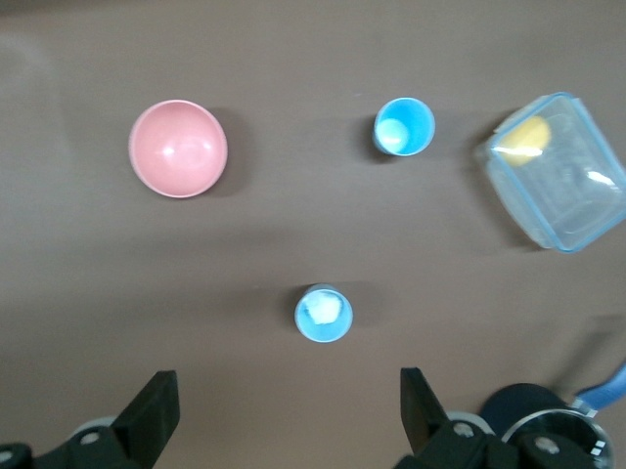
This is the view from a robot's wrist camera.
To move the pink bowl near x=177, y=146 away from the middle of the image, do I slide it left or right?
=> Left.
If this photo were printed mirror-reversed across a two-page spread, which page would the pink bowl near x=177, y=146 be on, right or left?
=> Right.
